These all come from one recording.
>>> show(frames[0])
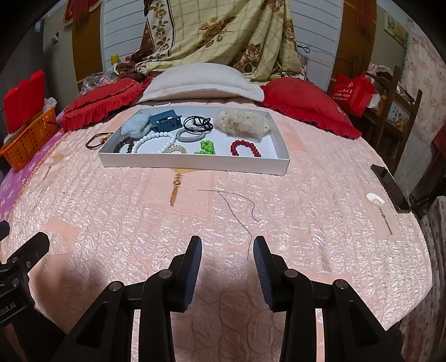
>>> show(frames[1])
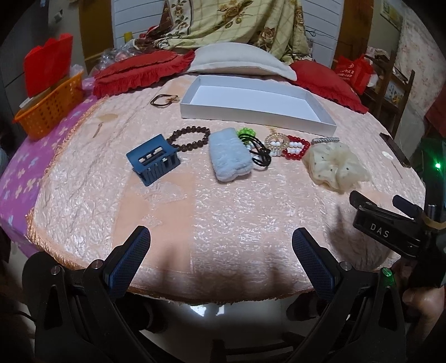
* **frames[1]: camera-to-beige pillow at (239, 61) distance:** 0.482 meters
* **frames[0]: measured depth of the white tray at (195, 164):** 0.262 meters
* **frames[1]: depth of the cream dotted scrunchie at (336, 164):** 0.221 meters
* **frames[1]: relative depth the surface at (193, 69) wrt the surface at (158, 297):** 0.341 meters
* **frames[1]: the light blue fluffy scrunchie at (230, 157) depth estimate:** 0.209 meters
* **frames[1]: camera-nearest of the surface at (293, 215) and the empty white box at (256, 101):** the surface at (293, 215)
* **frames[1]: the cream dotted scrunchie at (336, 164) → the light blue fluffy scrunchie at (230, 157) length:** 0.169 meters
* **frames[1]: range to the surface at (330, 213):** 0.200 meters
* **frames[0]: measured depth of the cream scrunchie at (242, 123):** 0.310 meters
